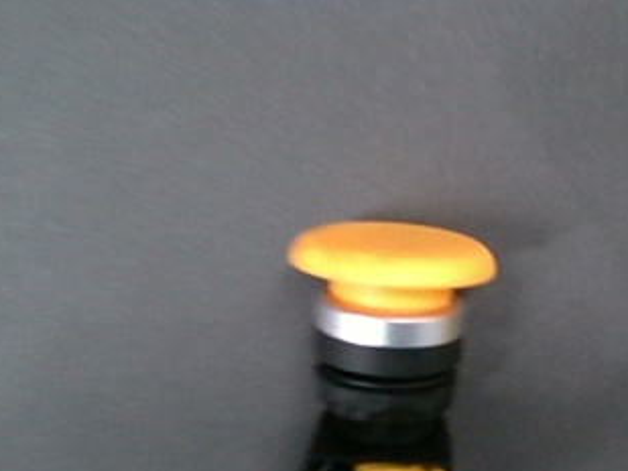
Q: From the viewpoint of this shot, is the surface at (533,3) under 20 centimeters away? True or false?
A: True
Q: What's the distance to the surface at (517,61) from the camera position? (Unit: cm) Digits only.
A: 16
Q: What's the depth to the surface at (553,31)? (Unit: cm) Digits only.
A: 16
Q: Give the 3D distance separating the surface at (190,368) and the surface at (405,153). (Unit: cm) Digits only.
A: 7
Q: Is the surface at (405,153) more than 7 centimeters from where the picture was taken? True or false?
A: True
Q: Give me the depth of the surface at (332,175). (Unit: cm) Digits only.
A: 17
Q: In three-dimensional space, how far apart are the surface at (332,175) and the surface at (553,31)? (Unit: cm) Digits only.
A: 5
